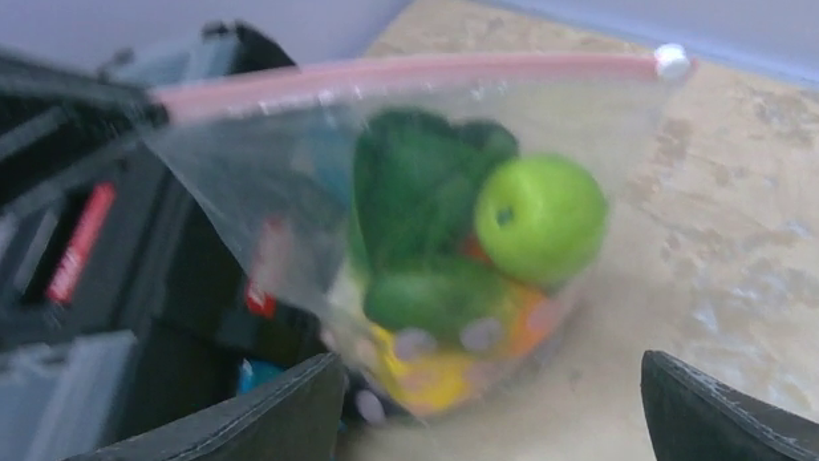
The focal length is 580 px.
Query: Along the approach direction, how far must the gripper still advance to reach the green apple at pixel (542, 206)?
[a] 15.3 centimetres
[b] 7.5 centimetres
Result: a
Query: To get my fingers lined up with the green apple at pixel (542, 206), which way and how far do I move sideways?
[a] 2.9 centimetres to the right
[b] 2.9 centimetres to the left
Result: a
